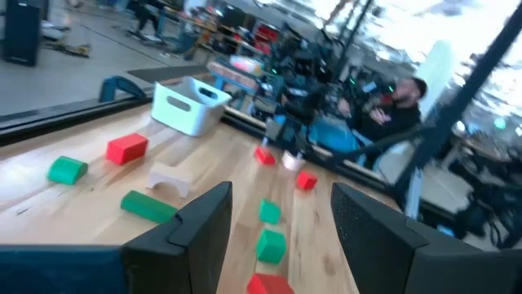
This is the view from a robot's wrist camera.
<question>Suppose a haze effect is added that grows stronger toward the bottom of the picture; which of the red block at pixel (126, 147) or the green cube at pixel (271, 249) looks hazier? Return JSON.</question>
<answer>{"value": "the green cube"}</answer>
<question>Assuming the lens faces south, is the red block at pixel (126, 147) west or east of the green cube at pixel (271, 249)? Return JSON.</question>
<answer>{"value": "east"}</answer>
<question>From the camera's view, which of the two is not the leftmost: the red block at pixel (126, 147) or the green cube at pixel (271, 249)? Return JSON.</question>
<answer>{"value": "the green cube"}</answer>
<question>Reading the image from its top edge downward, does the green cube at pixel (271, 249) come after the red block at pixel (126, 147)? Return JSON.</question>
<answer>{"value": "yes"}</answer>
